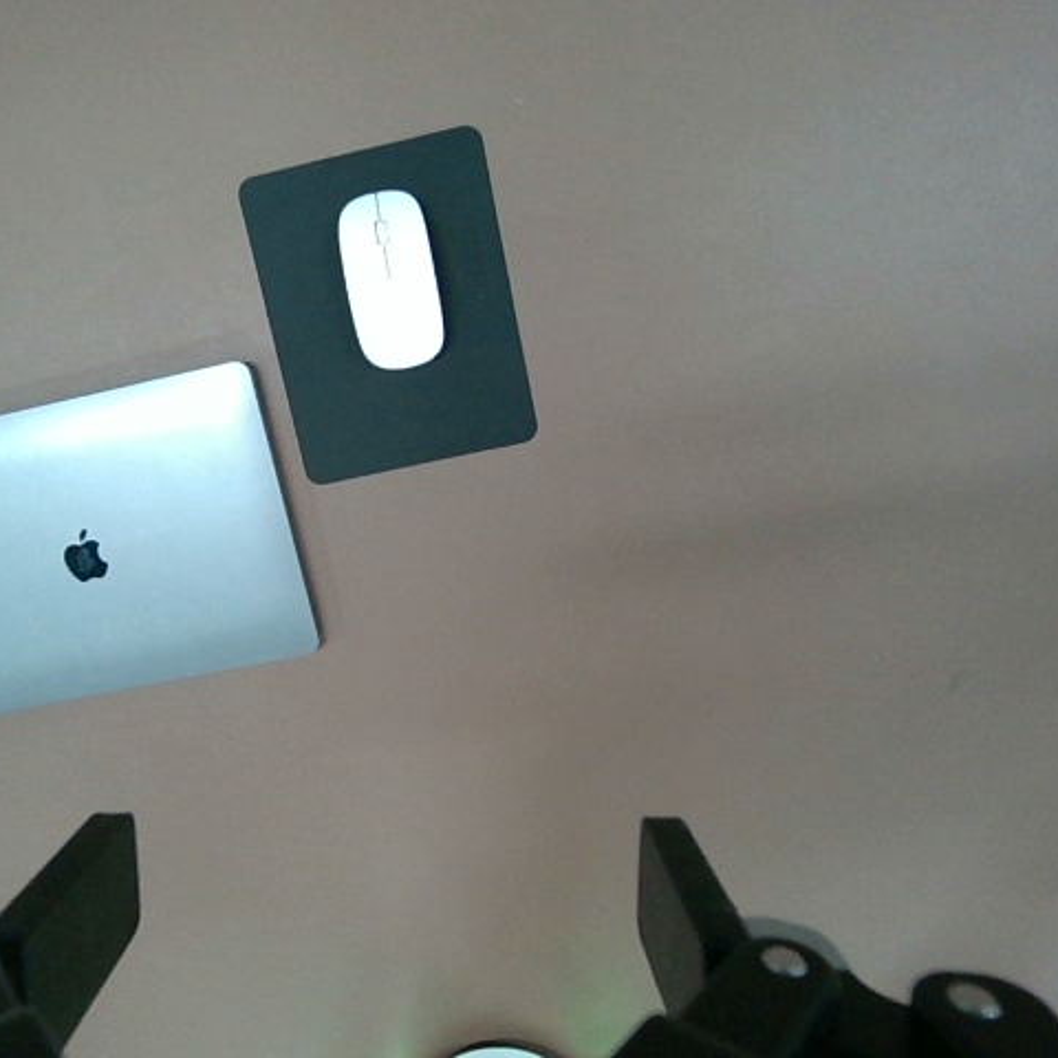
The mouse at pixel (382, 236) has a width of 6cm.
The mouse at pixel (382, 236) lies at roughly 55cm from the camera.
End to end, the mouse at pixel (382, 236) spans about 11cm.
